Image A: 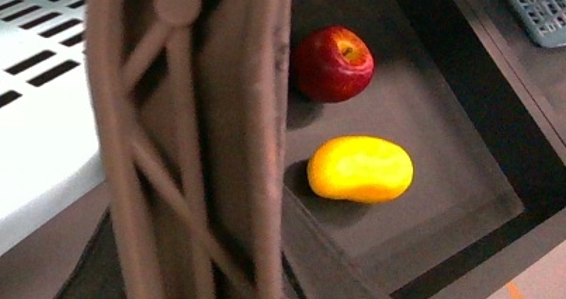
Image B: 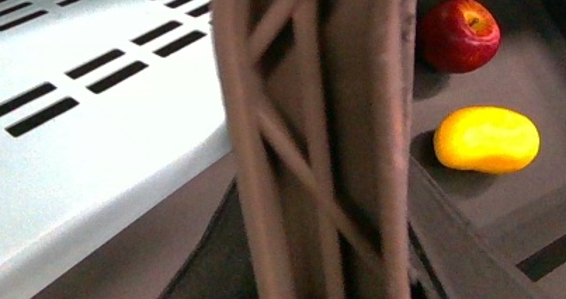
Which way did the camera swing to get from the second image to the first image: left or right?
right
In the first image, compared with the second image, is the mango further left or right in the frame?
left
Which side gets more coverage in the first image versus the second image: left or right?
right
